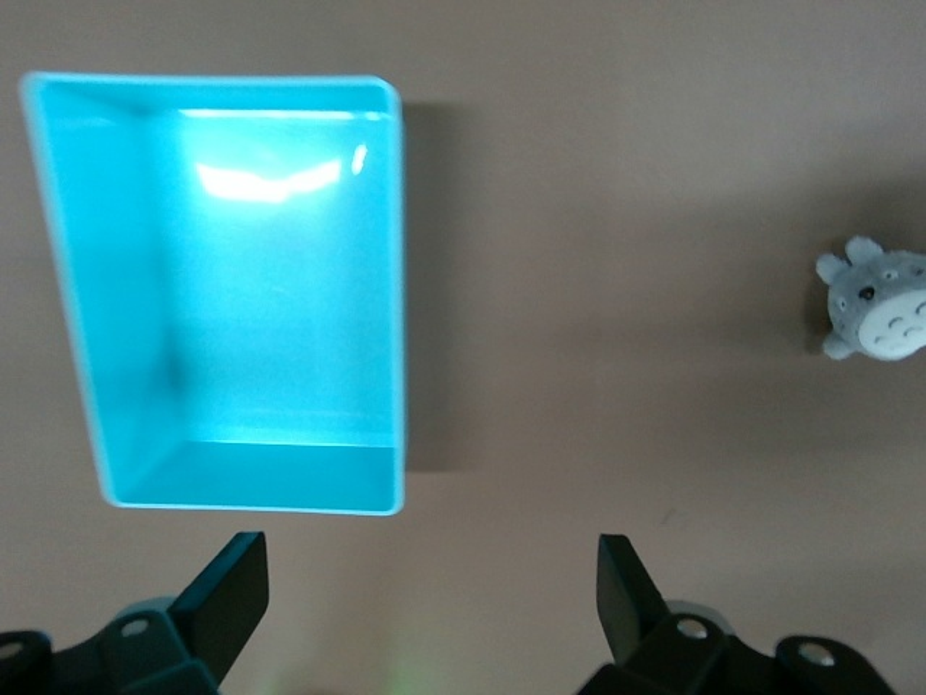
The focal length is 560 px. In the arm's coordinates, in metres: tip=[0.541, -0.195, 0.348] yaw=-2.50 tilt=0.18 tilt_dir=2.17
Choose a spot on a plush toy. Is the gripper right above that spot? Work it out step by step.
Plush toy: at (876, 288)
Spot straight below the gripper: (458, 319)
Offset right in the image ≈ 0.333 m
Offset up in the image ≈ 0.032 m
Image right, in the arm's axes = (cos(yaw), sin(yaw)) = (cos(-2.50), sin(-2.50)) = (-0.801, -0.598)
Image up, in the arm's axes = (-sin(yaw), cos(yaw)) = (0.598, -0.801)
Move = offset right · image right + offset up · image up = 0.333 · (-0.801, -0.598) + 0.032 · (0.598, -0.801) = (-0.248, -0.225) m
Target = tip + move = (0.541, -0.195) + (-0.248, -0.225) = (0.293, -0.420) m
Distance to move = √((-0.248)² + (-0.225)²) = 0.335 m
Lined up (within 0.02 m)? 0.335 ≥ 0.02, so no
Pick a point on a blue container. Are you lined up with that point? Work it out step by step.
Blue container: at (223, 210)
Spot straight below the gripper: (458, 319)
Offset right in the image ≈ -0.200 m
Offset up in the image ≈ 0.100 m
Image right, in the arm's axes = (cos(yaw), sin(yaw)) = (cos(-2.50), sin(-2.50)) = (-0.801, -0.598)
Image up, in the arm's axes = (-sin(yaw), cos(yaw)) = (0.598, -0.801)
Move = offset right · image right + offset up · image up = -0.200 · (-0.801, -0.598) + 0.100 · (0.598, -0.801) = (0.220, 0.039) m
Target = tip + move = (0.541, -0.195) + (0.220, 0.039) = (0.761, -0.156) m
Distance to move = √(0.220² + 0.039²) = 0.223 m
Lined up (within 0.02 m)? 0.223 ≥ 0.02, so no
